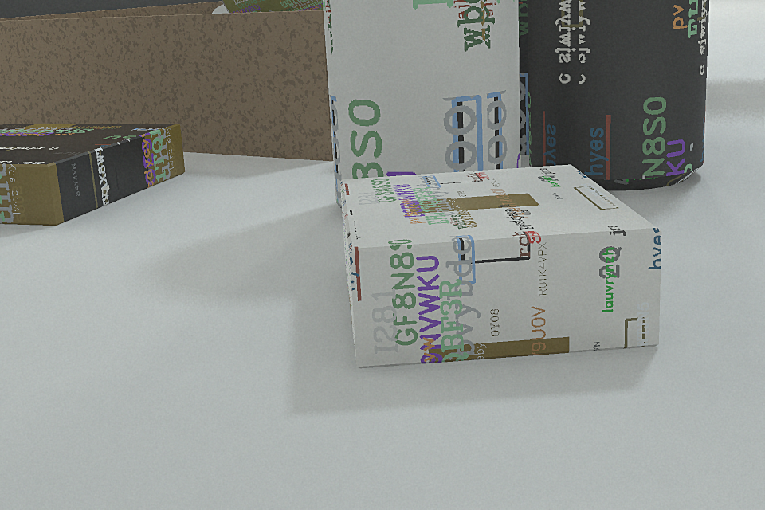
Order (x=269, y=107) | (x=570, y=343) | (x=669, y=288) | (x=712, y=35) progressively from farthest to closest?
(x=712, y=35)
(x=269, y=107)
(x=669, y=288)
(x=570, y=343)

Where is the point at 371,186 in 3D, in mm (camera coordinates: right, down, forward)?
(-3, -21, 298)

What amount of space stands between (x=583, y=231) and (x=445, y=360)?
0.045 meters

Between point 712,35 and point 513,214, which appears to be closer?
point 513,214

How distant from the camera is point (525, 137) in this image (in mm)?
493

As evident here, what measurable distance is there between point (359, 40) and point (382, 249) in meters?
0.146

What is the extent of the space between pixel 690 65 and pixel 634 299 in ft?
0.626

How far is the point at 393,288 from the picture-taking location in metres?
0.233

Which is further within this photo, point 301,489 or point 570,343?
point 570,343

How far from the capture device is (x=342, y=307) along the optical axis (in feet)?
0.930

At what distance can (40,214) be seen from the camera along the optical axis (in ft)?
1.317

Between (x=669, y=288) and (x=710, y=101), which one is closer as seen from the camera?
(x=669, y=288)

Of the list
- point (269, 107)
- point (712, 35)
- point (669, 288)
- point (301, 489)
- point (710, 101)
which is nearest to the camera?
point (301, 489)

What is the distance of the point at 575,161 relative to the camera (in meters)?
0.407

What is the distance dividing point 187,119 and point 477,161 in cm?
24.2

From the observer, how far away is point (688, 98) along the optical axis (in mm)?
400

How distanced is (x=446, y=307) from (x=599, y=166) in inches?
7.41

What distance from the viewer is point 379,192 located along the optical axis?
0.947 feet

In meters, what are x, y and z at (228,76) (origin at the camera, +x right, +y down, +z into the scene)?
(-0.082, -0.095, 0.530)

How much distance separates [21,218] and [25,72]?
0.243 meters

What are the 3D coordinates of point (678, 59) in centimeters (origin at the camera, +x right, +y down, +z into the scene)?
(11.7, -7.7, 39.2)

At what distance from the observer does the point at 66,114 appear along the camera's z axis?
0.605 m

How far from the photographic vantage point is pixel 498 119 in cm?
36.5
